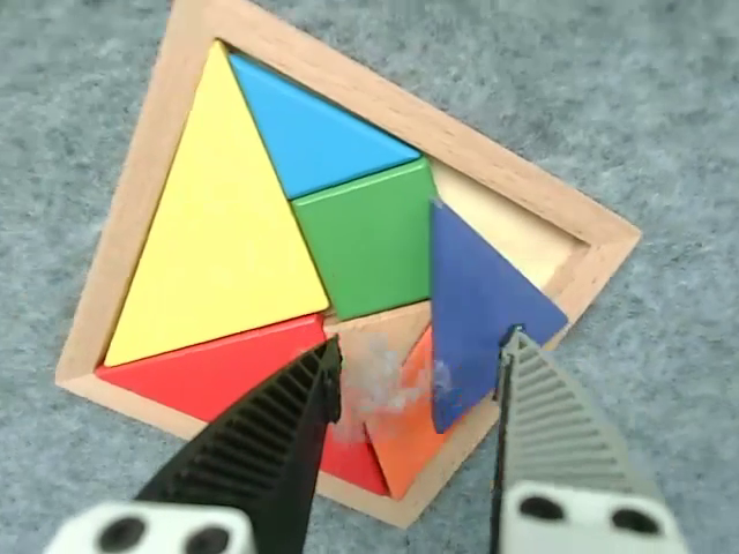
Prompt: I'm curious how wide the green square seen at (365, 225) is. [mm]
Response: About 30 mm.

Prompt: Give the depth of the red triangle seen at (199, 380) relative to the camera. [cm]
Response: About 14.9 cm.

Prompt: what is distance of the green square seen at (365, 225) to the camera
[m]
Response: About 0.131 m.

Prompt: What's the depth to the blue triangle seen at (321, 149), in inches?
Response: About 4.9 in.

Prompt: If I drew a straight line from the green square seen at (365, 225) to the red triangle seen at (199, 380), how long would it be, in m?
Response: About 0.066 m.

